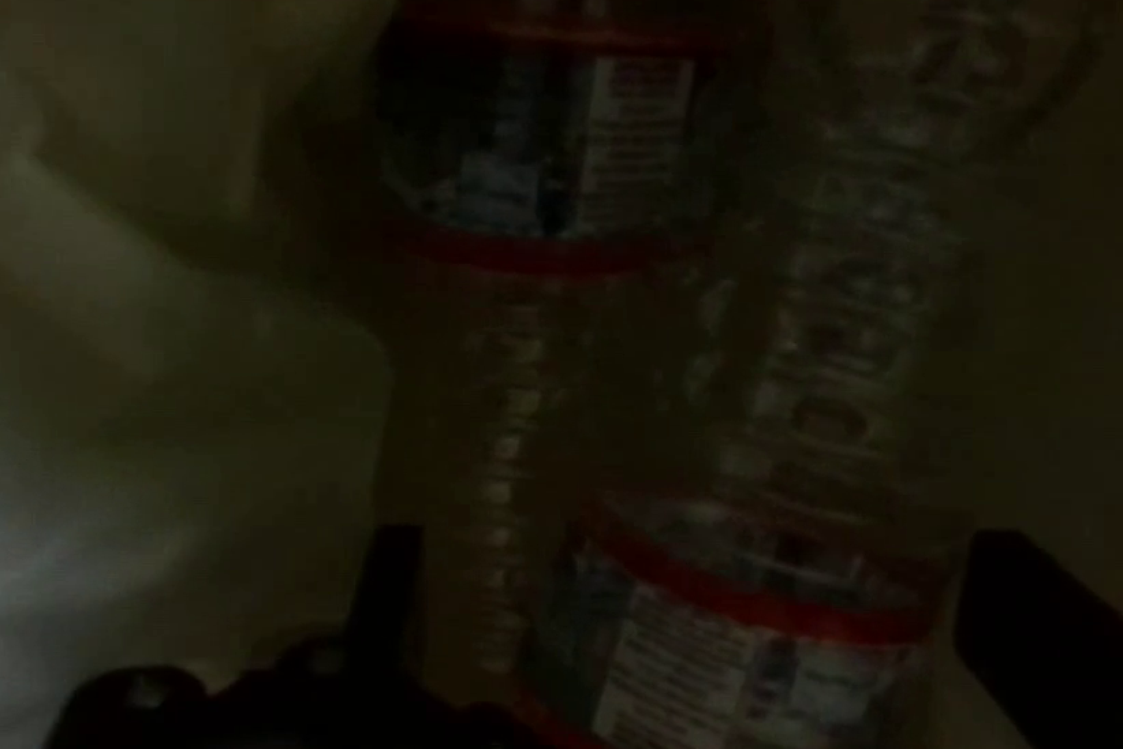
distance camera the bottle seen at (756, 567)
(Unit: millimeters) 148
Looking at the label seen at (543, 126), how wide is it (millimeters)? 29
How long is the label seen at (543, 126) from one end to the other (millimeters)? 47
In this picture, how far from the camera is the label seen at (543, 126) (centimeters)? 14.1
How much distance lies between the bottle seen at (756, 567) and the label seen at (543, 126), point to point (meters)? 0.071
